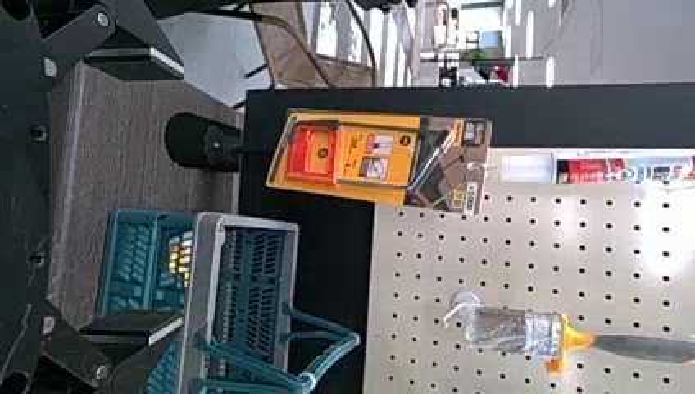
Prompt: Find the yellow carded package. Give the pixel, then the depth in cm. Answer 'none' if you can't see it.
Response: 381,161, 44.4 cm

